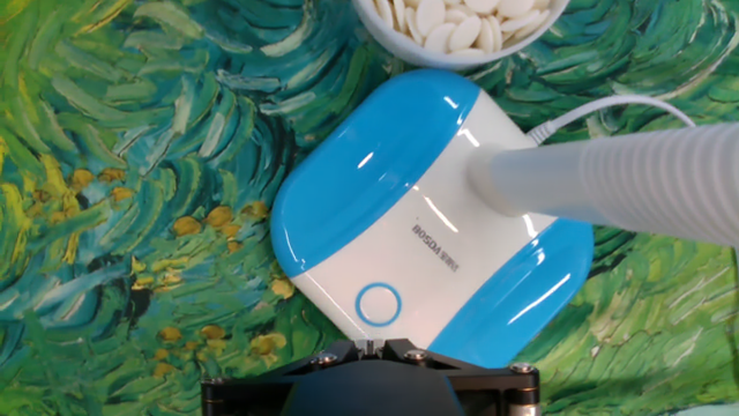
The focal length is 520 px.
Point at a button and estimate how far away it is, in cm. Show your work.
Location: (378, 306)
Opposite edges: (356, 305), (400, 305)
Size in the image = 400 − 356 = 44 px
True size ≈ 2.6 cm
Depth = focal length × true size / size in the image = 520 × 2.6 / 44 = 30.7 cm
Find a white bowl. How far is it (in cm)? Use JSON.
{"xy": [397, 34], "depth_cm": 27.3}
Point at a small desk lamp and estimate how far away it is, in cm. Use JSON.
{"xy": [417, 220], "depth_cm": 30.1}
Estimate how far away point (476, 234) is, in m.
0.303
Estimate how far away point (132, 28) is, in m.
0.304
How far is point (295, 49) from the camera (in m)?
0.310
